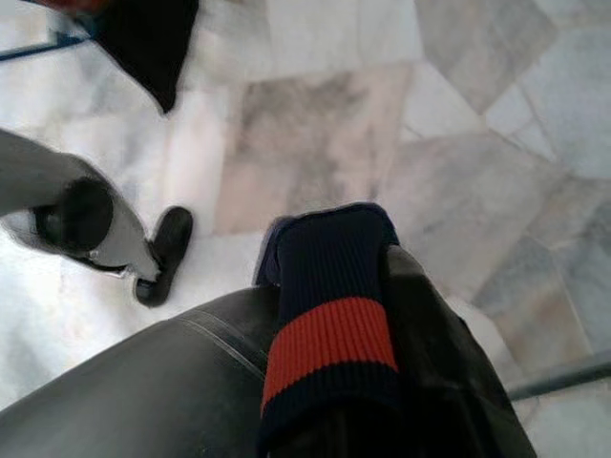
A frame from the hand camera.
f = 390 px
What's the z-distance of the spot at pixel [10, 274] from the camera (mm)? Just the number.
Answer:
729
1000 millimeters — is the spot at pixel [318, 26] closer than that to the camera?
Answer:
yes
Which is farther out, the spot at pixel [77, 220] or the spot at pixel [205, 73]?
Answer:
spot at pixel [205, 73]
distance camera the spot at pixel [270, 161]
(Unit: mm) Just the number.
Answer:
734
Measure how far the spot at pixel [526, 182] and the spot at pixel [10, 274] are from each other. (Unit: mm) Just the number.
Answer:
988
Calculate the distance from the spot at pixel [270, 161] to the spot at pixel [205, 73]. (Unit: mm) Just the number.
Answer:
232
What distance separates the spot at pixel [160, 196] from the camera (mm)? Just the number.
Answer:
736
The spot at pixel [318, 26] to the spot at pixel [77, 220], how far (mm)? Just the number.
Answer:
630
